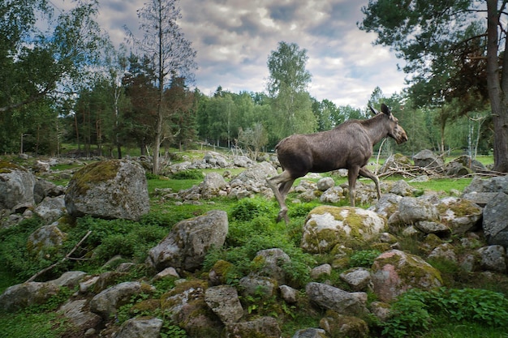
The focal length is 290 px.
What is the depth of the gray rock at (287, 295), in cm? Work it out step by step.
Endpoints: (280, 294), (298, 294)
True span: about 24.7 cm
Span in the image = 298 - 280 = 18 px
Depth = focal length * true span / span in the image = 290 * 24.7 / 18 = 397.9 cm
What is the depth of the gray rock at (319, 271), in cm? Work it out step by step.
Endpoints: (310, 275), (331, 268)
True span: about 35.2 cm
Span in the image = sqrt((331 - 310)^2 + (275 - 268)^2) = 22 px
Depth = focal length * true span / span in the image = 290 * 35.2 / 22 = 464.0 cm
